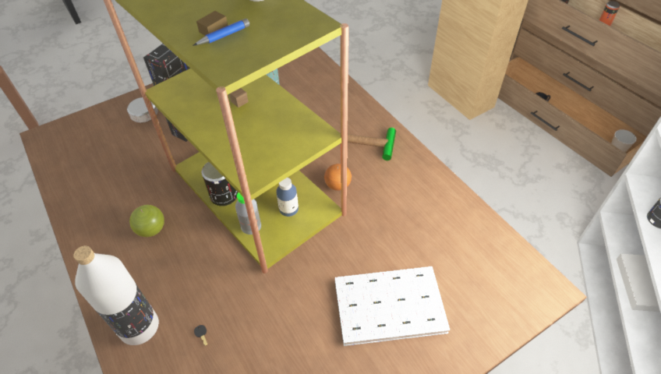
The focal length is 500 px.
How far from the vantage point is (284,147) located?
3.481 feet

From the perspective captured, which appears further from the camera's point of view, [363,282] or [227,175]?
[363,282]

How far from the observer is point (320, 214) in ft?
4.21

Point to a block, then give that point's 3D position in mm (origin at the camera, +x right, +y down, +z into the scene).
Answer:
(211, 22), at (-201, -278, 842)

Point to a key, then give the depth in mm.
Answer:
(201,333), 1099 mm

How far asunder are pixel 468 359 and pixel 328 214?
0.48 meters

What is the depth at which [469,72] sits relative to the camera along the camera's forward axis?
2.36m

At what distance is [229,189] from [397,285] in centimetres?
48.3

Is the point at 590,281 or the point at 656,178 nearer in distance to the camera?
the point at 656,178

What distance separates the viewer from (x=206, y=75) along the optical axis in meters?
0.79

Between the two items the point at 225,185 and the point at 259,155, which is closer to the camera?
the point at 259,155

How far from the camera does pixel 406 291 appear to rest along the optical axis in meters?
1.14

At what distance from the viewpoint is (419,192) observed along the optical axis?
1342 millimetres

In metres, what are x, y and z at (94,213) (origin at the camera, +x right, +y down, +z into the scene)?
(-0.625, 0.071, 1.317)

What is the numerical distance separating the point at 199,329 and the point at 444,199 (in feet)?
2.29

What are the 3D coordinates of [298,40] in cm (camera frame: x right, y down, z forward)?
(-5.5, -24.8, 84.2)

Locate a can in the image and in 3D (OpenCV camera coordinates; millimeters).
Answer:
(139,111), at (-582, -232, 1518)

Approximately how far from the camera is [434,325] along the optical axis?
108.5 centimetres

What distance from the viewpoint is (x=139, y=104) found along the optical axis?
153.9 cm

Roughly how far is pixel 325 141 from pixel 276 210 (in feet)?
1.00
